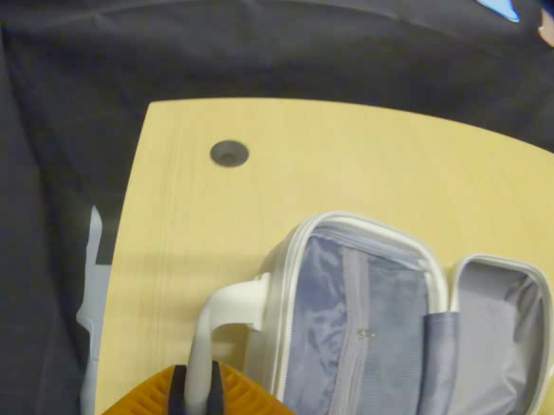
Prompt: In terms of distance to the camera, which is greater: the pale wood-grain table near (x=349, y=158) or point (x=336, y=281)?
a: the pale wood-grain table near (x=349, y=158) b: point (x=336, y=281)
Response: a: the pale wood-grain table near (x=349, y=158)

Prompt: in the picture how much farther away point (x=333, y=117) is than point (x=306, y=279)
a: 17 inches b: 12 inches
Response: b: 12 inches

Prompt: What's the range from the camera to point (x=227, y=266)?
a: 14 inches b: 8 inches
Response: a: 14 inches

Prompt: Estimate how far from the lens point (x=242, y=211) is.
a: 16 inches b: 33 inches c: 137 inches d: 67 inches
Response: a: 16 inches

